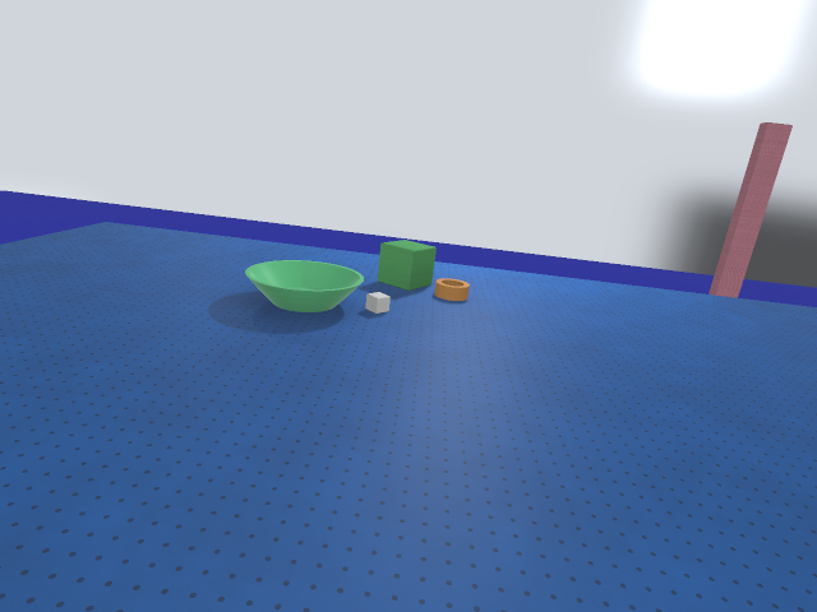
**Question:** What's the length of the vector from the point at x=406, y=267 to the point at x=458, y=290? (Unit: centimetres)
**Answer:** 8

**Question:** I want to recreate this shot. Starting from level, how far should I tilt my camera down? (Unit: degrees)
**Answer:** 17

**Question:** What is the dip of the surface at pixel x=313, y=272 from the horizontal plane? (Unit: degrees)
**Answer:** 49

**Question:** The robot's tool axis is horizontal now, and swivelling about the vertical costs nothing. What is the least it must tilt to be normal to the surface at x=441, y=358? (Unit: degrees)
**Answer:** 90

